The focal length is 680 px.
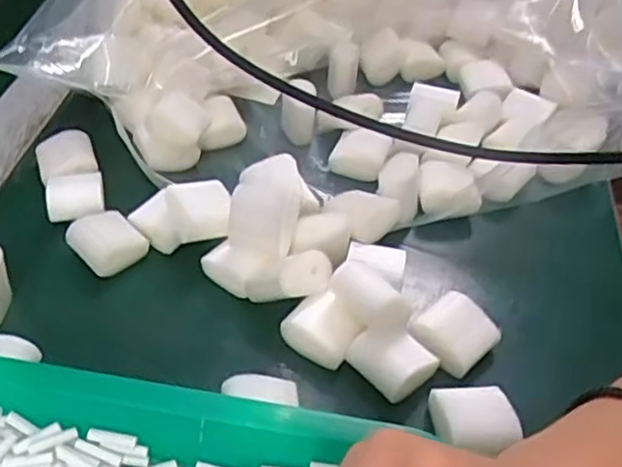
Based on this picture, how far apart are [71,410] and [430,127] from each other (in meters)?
0.31

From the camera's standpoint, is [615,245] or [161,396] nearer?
[161,396]

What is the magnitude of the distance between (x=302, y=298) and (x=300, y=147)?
16.5cm

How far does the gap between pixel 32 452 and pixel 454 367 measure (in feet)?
0.69

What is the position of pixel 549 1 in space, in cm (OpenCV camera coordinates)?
(17.6, -17.2, 52.2)

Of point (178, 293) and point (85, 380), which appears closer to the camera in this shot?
point (85, 380)

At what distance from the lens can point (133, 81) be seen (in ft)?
1.49

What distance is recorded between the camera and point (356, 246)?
399mm

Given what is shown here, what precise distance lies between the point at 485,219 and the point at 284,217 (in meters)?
0.15

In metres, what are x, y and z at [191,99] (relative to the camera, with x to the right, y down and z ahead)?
(-0.081, -0.090, 0.454)

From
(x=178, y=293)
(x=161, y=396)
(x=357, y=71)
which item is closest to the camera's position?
(x=161, y=396)

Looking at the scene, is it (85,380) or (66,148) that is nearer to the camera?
(85,380)

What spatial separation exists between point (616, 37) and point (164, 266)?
39.5 cm

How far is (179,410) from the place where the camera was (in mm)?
302

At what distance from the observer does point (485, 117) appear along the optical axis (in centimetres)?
48.0

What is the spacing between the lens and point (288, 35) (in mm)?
524

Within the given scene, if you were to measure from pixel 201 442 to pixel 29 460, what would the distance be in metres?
0.08

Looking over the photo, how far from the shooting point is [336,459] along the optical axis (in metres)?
0.30

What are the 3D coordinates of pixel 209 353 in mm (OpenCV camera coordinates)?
(-56, 66, 374)

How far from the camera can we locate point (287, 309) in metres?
0.36

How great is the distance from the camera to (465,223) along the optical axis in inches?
17.57

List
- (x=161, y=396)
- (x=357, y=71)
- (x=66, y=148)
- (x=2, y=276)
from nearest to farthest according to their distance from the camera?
(x=161, y=396) → (x=2, y=276) → (x=66, y=148) → (x=357, y=71)

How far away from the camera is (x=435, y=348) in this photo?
35.8cm
